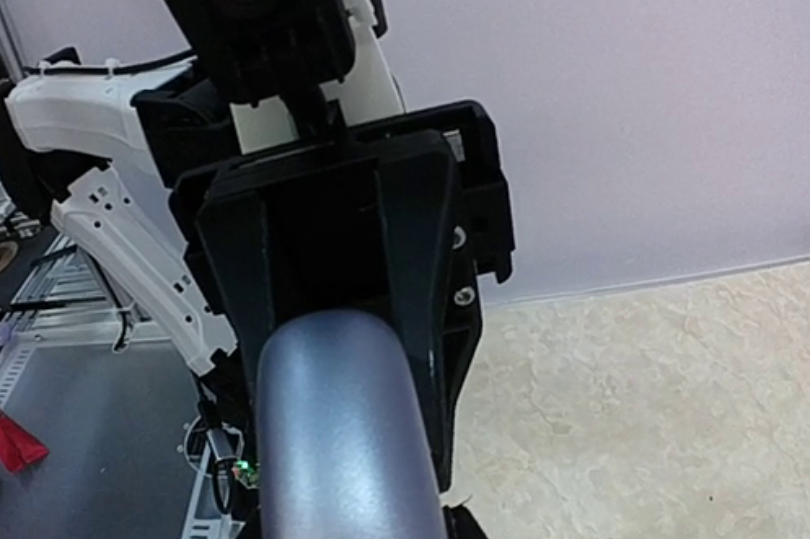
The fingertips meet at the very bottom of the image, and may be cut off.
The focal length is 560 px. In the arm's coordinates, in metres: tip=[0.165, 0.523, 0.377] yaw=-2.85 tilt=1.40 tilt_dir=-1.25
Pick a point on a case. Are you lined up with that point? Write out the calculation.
Case: at (352, 477)
Spot straight below the gripper: (360, 533)
Offset right in the image ≈ 0.006 m
Offset up in the image ≈ -0.008 m (measured in the arm's xy plane; from this camera angle, the point appears above the landing spot)
Image right, in the arm's axes = (cos(yaw), sin(yaw)) = (cos(-2.85), sin(-2.85)) = (-0.958, -0.287)
Image up, in the arm's axes = (-sin(yaw), cos(yaw)) = (0.287, -0.958)
Move = offset right × image right + offset up × image up = 0.006 × (-0.958, -0.287) + (-0.008) × (0.287, -0.958) = (-0.008, 0.006) m
Goal = tip + move = (0.165, 0.523) + (-0.008, 0.006) = (0.157, 0.529) m
Length of the move = √((-0.008)² + 0.006²) = 0.010 m
Lined up (within 0.02 m)? 0.010 < 0.02, so yes
